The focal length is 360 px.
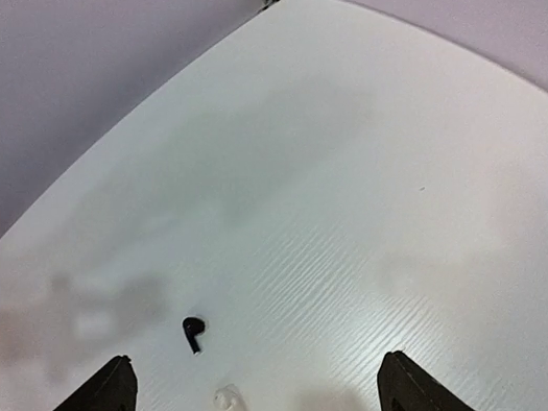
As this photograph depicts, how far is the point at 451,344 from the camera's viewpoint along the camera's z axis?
233 millimetres

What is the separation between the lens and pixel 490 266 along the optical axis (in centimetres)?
25.2

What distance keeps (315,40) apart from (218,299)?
0.342 meters

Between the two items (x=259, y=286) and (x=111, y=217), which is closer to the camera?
(x=259, y=286)

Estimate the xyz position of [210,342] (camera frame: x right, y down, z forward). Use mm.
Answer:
(-52, 114, 278)

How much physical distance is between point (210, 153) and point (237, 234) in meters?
0.105

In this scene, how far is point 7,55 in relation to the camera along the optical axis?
33.3 cm

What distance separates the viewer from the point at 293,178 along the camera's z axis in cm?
33.6

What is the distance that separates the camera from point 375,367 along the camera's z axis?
0.241 meters

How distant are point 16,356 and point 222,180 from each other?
31.8 cm

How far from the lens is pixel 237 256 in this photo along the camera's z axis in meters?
0.312

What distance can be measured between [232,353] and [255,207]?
0.438 ft

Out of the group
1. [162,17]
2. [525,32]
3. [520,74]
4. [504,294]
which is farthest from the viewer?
[162,17]

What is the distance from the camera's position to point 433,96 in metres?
0.344

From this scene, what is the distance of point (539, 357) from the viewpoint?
0.679 feet

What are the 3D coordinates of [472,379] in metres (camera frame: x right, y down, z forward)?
(0.149, 0.129, 0.216)

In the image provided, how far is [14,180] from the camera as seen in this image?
432 mm

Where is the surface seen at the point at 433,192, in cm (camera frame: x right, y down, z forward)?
(14.2, -1.1, 29.5)

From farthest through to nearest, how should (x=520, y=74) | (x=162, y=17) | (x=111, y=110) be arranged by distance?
(x=111, y=110) → (x=162, y=17) → (x=520, y=74)

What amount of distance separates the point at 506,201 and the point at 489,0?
21.9 cm

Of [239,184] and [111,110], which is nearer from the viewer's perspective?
[239,184]

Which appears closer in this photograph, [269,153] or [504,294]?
[504,294]

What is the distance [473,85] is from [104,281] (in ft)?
1.467
